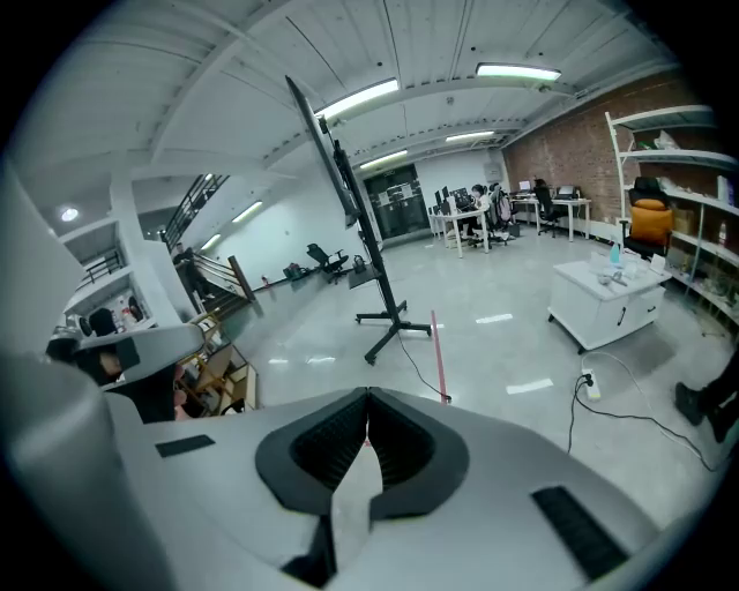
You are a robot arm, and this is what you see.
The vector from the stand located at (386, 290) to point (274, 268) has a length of 4.7 m.
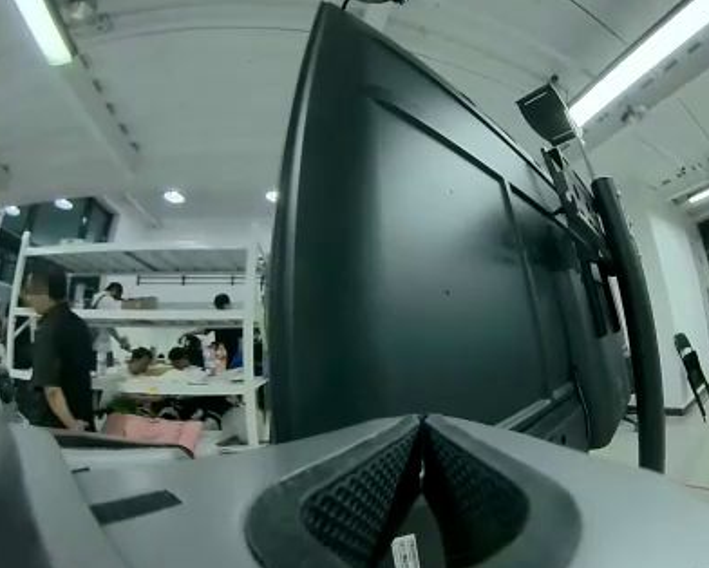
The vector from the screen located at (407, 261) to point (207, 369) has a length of 1.9 m.
